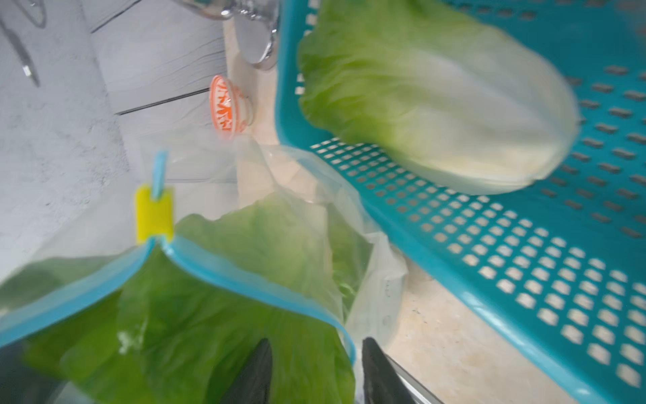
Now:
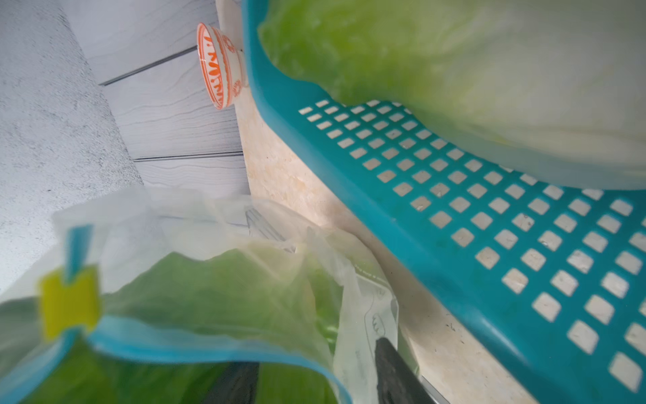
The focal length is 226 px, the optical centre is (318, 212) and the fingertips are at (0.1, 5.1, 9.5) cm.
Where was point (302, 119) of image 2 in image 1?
[313, 151]
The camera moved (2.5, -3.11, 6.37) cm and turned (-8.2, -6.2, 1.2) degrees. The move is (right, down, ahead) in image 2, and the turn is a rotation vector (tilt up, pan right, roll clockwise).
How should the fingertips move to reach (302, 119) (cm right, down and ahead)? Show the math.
Same point in image 1: (313, 151)
Lens distortion: small
Without the rotation = (313, 151) rotated by (8.2, 6.2, -1.2) degrees = (336, 114)
Shift in x = 336 - 302 = 34 px
Pixels from centre = 336 - 318 = 18 px
Depth = (focal length * move right - pixels from centre * move ahead) / shift = (226 * 2.5 - 18 * 6.37) / 34 = (565 - 114.66) / 34 = 450.34 / 34 = 13.2 cm
Right of the camera ~ -0.9 cm
Down from the camera ~ -5.0 cm
Offset = (right, down, depth) - fingertips = (-0.9, -5.0, 13.2) - (0.1, 5.1, 9.5) = (-1.0, -10.1, 3.7) cm
Between the fingers? no
